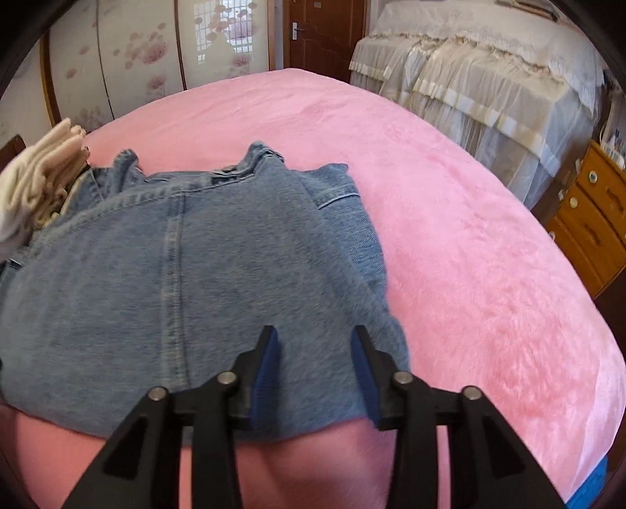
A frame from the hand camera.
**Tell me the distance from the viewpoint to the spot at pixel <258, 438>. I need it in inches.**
around 3.7 inches

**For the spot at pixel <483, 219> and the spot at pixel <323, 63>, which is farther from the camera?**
the spot at pixel <323, 63>

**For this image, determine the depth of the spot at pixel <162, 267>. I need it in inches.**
around 6.4 inches

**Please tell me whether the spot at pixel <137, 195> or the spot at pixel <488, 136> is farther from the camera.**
the spot at pixel <488, 136>

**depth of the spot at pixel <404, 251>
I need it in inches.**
around 6.7 inches

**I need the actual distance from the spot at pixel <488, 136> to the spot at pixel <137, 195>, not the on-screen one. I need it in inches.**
around 39.9 inches

